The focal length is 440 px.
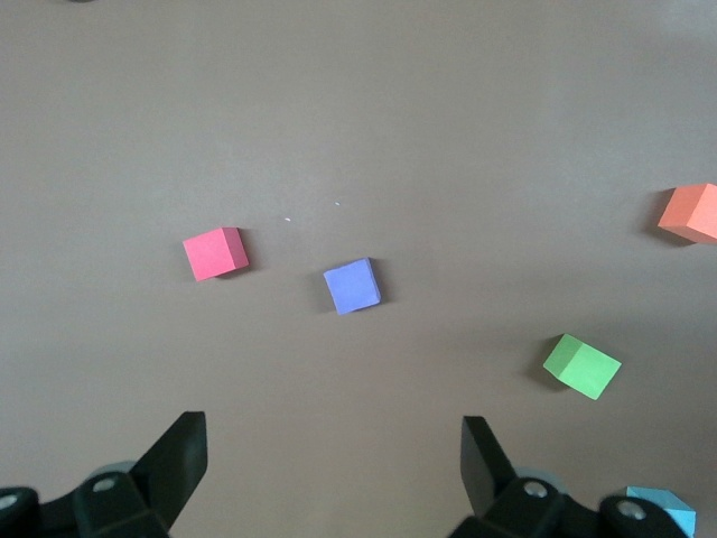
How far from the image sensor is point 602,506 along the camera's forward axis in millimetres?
101

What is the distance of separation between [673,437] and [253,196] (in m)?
0.716

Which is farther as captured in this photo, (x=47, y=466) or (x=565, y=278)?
(x=47, y=466)

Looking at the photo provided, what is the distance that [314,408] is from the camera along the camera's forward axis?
670 millimetres

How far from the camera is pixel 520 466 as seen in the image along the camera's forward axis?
656 millimetres

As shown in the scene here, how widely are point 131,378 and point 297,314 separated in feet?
0.948

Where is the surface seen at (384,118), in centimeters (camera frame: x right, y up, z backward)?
(3.3, 22.3, -62.1)

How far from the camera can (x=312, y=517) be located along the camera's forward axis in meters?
0.687

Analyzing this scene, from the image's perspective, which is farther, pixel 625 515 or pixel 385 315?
pixel 385 315

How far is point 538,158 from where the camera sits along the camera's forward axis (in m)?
0.612

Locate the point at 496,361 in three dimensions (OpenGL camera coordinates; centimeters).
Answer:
(20.0, -13.0, -64.4)

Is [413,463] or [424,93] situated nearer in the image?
[424,93]

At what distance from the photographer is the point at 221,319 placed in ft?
2.185

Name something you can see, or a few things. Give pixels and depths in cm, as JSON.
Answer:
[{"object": "red block", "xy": [215, 253], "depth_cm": 59.3}]

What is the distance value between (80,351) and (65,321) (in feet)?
0.174

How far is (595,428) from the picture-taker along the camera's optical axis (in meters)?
0.643

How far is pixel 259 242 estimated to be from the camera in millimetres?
650

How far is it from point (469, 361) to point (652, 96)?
1.472ft
